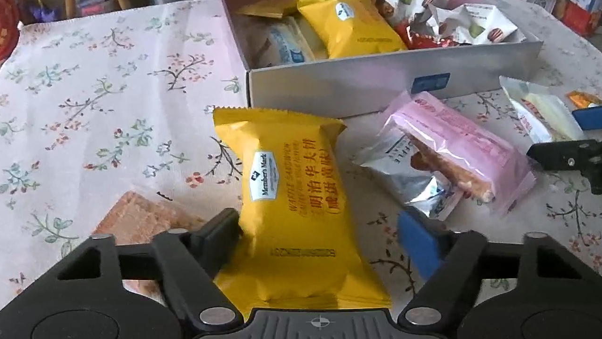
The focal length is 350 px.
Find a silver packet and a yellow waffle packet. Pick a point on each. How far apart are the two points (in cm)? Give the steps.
Silver packet: pixel (392, 160), depth ≈ 18.1 cm
Yellow waffle packet: pixel (296, 257), depth ≈ 11.4 cm
Difference across the image ≈ 5.3 cm
Depth difference = 18.1 − 11.4 = 6.7 cm
Distance = √(difference across the image² + depth difference²) = √(5.3² + 6.7²) = 8.5 cm
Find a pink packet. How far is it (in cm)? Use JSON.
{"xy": [470, 155], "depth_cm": 17.7}
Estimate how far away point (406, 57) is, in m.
0.21
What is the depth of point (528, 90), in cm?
25.1
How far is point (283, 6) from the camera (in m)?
0.28
